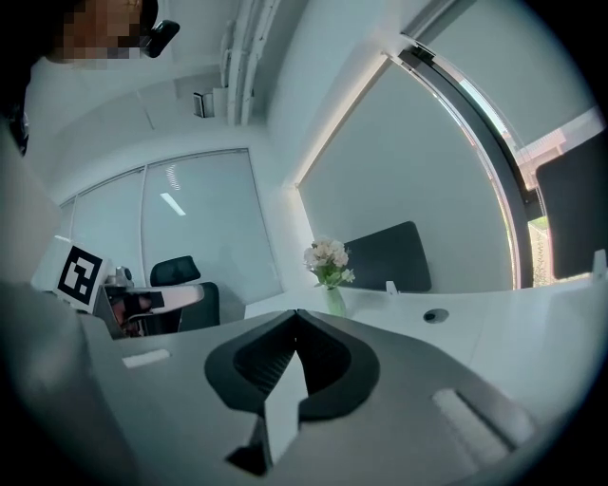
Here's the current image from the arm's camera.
Before I pick it up, is the blooms wider than 63 mm?
A) No
B) Yes
B
